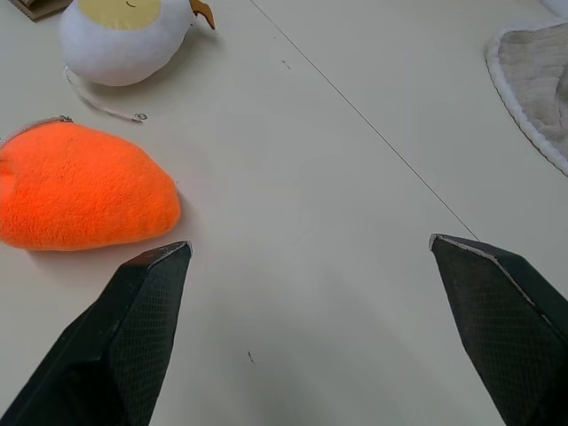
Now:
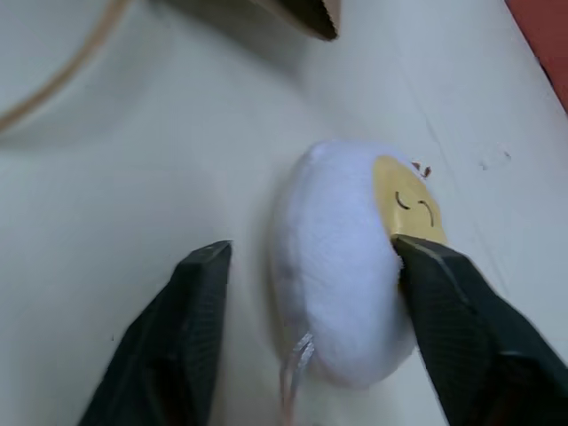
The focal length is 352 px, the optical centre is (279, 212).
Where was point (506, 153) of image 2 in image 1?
out of view
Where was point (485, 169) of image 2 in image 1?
out of view
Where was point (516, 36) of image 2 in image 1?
out of view
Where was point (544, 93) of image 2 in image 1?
out of view
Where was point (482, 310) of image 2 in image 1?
on the gripper
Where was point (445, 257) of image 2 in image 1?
on the gripper
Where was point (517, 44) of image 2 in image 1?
out of view
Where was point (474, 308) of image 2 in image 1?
on the gripper
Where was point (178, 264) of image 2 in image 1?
on the gripper
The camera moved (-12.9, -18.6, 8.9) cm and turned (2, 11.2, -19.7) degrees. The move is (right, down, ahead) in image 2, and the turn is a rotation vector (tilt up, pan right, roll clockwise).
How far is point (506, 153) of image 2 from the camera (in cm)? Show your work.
Match in image 1: out of view, so can't triangulate
Depth by eye ≈ 25.7 cm
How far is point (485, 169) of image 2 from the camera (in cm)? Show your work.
Match in image 1: out of view, so can't triangulate
Depth by eye ≈ 23.1 cm
